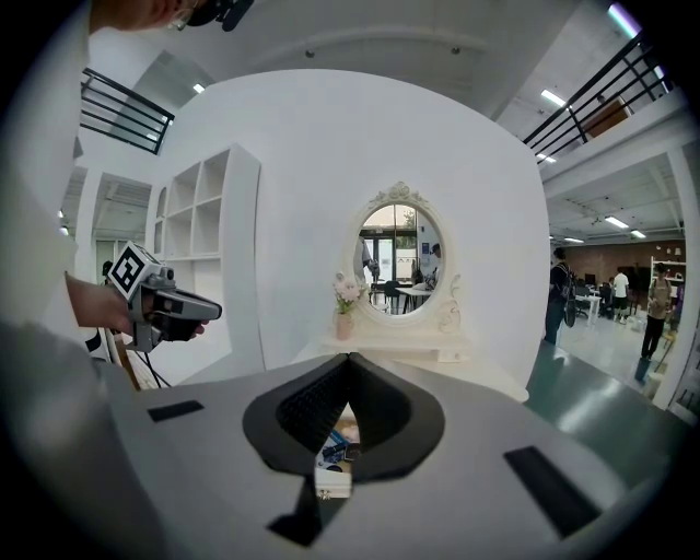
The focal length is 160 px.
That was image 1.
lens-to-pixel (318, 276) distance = 33.9 inches.
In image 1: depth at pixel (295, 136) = 32.6 inches.
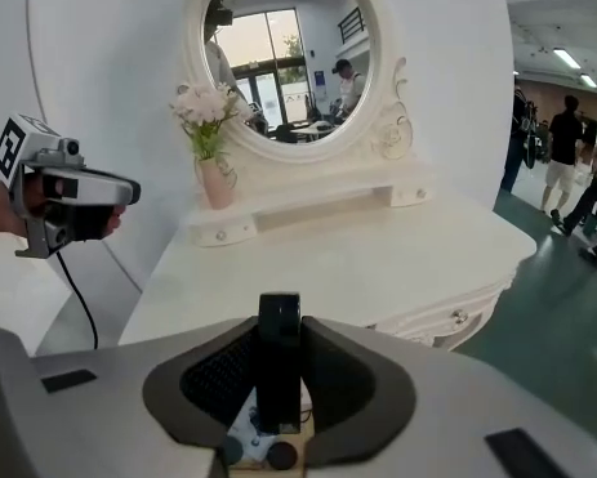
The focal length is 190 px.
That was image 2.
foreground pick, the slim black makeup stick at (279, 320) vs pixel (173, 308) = The slim black makeup stick at (279, 320).
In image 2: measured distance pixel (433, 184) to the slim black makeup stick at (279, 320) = 23.4 inches.
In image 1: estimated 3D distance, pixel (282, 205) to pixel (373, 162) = 21.7 inches.
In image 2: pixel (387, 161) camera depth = 21.6 inches.
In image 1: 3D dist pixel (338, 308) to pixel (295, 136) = 42.1 inches.
